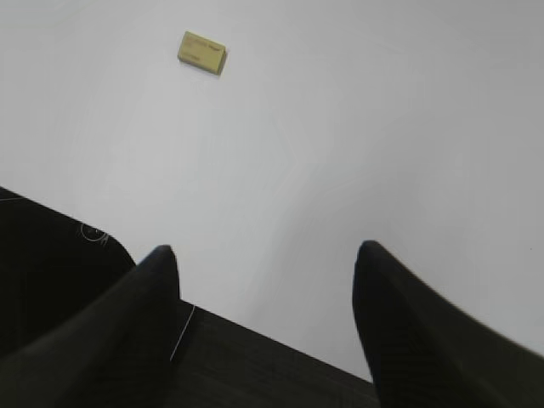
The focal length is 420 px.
Input: Tell me how far the end effector's fingertips are from the eraser. Roughly is fine. Reply in plain English.
Output: Something like 0.24 metres.
